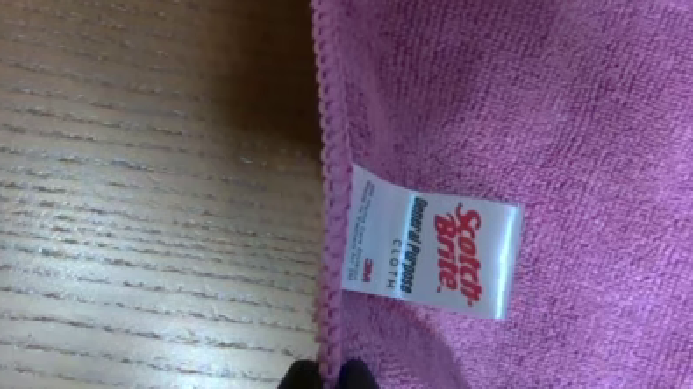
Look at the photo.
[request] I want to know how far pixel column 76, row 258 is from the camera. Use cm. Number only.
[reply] 13.2
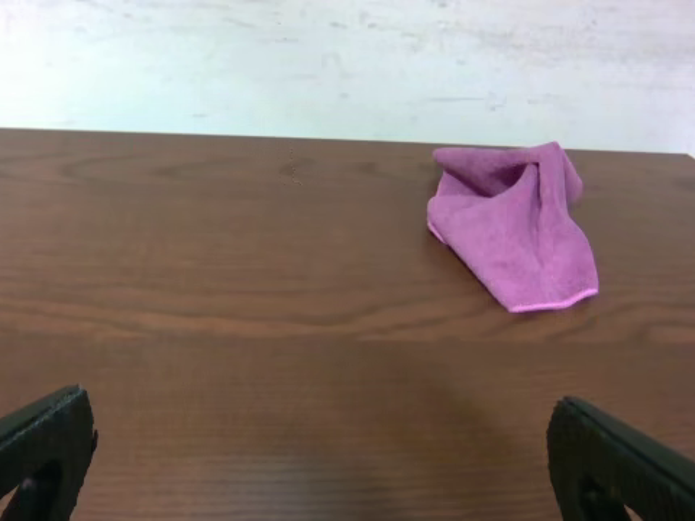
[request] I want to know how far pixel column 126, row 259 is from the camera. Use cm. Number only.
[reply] 37.9
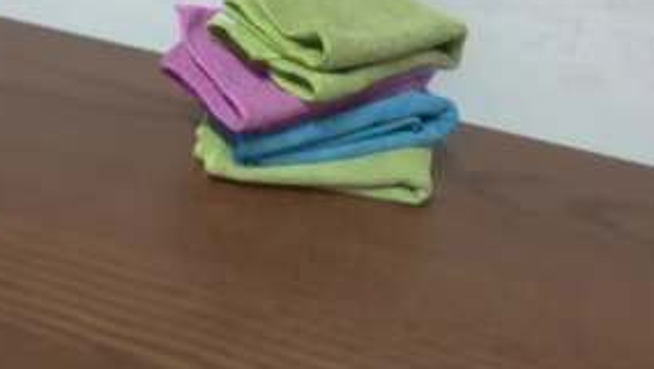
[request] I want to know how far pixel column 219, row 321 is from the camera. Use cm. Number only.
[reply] 37.3
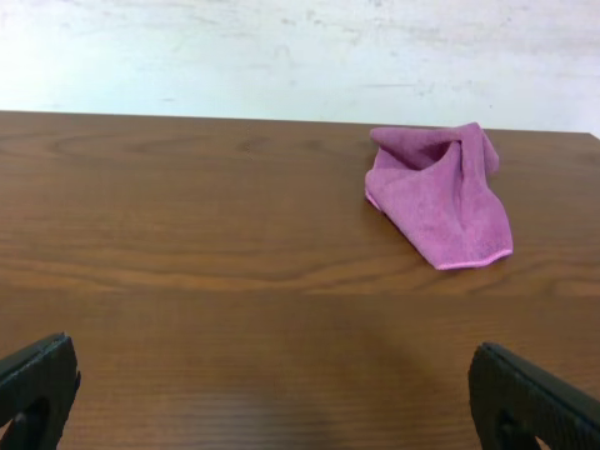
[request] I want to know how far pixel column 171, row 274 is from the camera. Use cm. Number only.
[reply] 33.4
